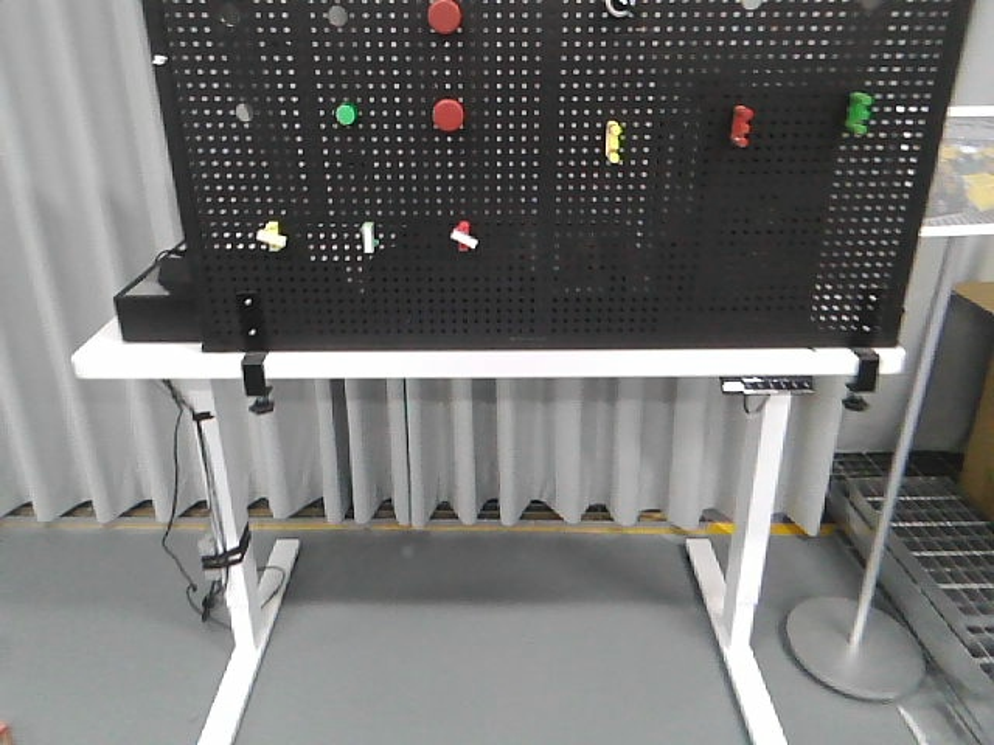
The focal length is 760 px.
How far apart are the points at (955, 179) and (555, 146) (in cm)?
70.8
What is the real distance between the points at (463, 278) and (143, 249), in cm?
112.4
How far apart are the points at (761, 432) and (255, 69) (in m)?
1.06
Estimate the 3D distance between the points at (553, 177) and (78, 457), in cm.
169.1
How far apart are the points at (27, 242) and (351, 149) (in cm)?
126.1
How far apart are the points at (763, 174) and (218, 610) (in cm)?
153.6
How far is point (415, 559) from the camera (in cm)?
196.5
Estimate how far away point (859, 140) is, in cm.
95.9
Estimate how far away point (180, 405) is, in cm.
198.4
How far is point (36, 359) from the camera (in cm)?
190.0
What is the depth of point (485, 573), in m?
1.94
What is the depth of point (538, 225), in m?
1.02
